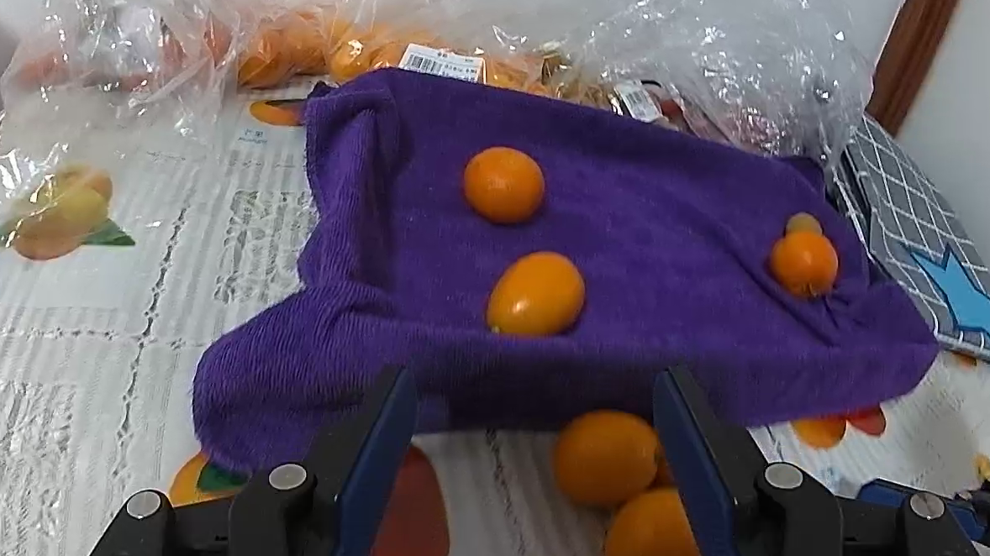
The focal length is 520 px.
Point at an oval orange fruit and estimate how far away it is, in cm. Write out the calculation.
Position in the image: (536, 296)
Opposite edges: (491, 293), (584, 293)
Span in pixels = 584 - 491 = 93 px
Real span ≈ 3.6 cm
Depth = focal length * real span / span in pixels = 520 * 3.6 / 93 = 20.1 cm
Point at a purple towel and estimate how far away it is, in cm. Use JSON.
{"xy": [667, 223], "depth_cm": 31.3}
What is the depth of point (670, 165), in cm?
36.3
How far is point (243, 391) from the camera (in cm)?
12.6
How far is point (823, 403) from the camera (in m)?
0.213
